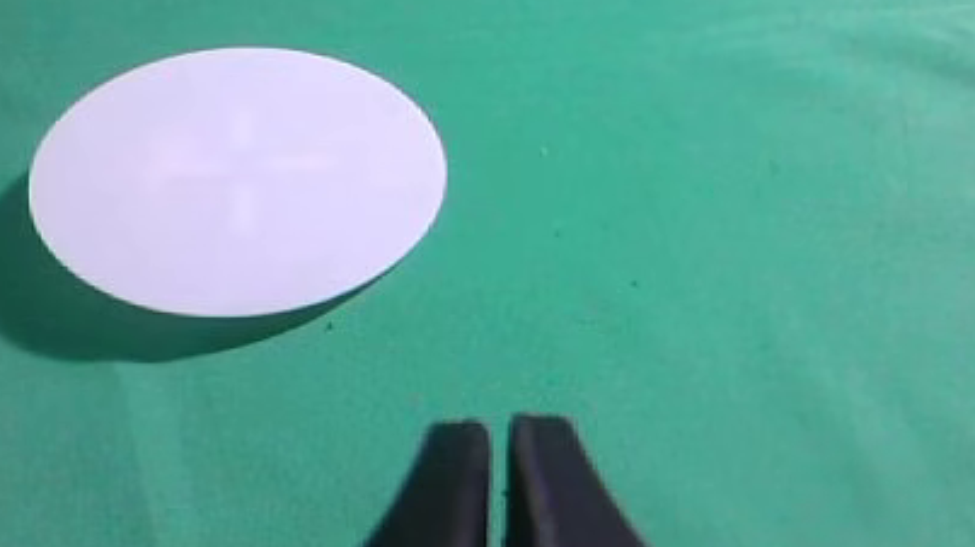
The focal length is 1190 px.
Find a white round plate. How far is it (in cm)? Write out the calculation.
Location: (235, 180)
Opposite edges: (30, 182), (446, 182)
Size in the image = 446 − 30 = 416 px
Physical size ≈ 11.8 cm
Distance from the camera = focal length × physical size / size in the image = 1190 × 11.8 / 416 = 33.8 cm
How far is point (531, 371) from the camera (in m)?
0.29
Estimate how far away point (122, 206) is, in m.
0.34
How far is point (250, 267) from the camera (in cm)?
31.9
